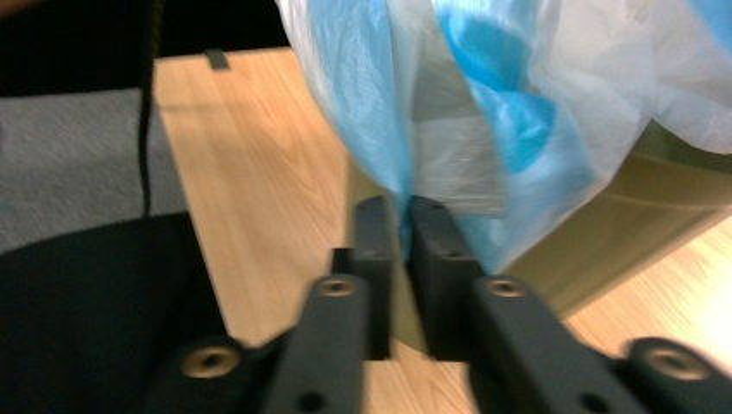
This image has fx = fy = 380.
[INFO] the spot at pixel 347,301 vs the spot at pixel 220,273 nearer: spot at pixel 347,301
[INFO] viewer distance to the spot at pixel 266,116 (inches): 15
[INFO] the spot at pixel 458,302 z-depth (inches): 3
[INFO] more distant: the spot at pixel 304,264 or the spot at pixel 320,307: spot at pixel 304,264
